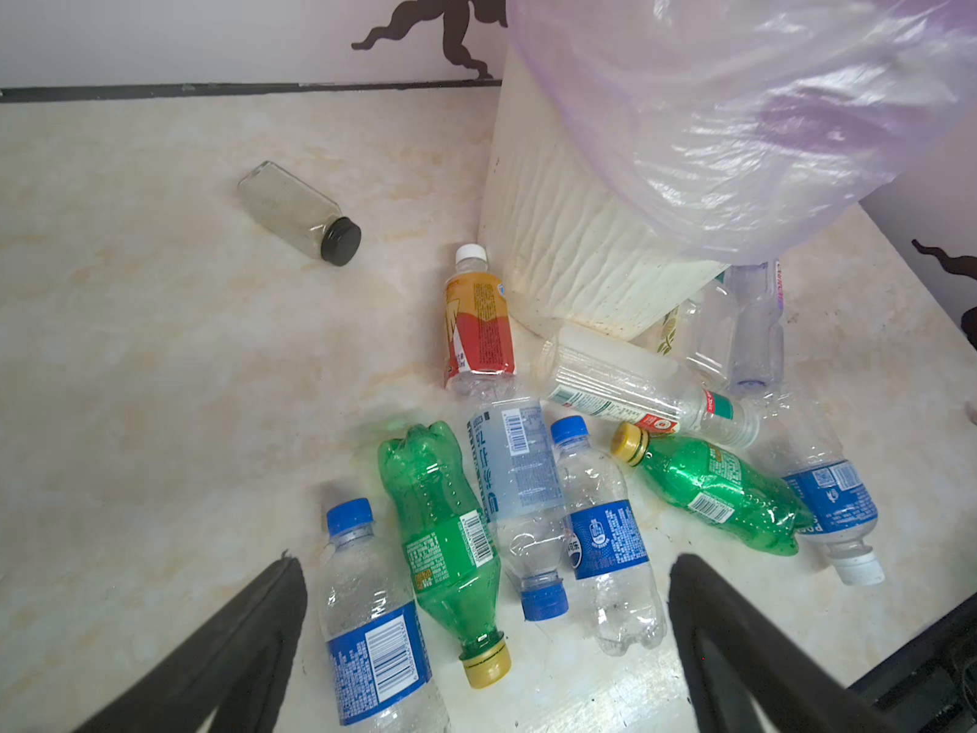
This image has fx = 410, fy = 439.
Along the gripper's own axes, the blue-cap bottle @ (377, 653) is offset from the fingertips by 0.060 m left, 0.162 m down and 0.074 m forward.
